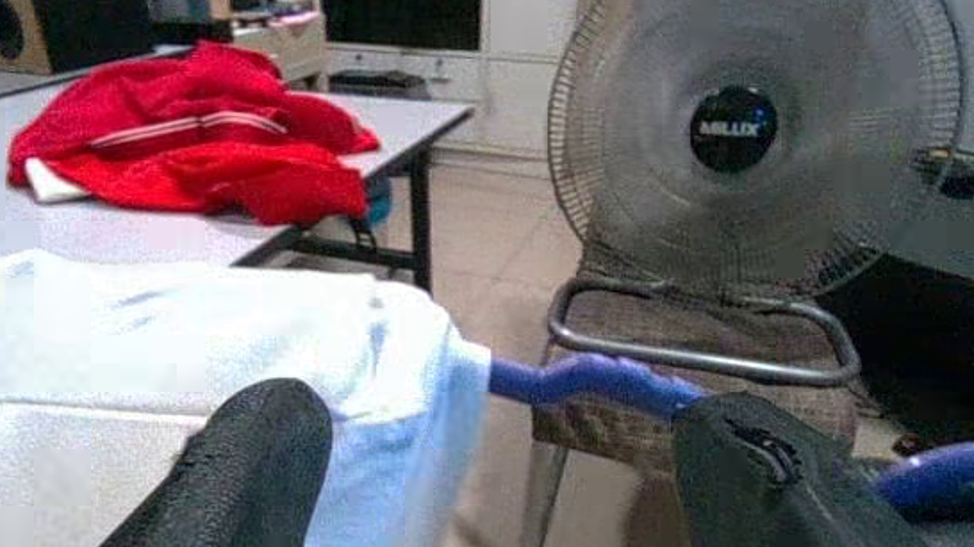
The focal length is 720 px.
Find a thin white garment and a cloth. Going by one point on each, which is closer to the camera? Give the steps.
Thin white garment: at (59, 382), depth ≈ 14.4 cm
Cloth: at (197, 132), depth ≈ 73.0 cm
Comparison: 14.4 < 73.0
Closer: thin white garment
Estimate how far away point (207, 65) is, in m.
0.80
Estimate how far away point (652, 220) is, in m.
0.97
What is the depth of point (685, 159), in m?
0.90
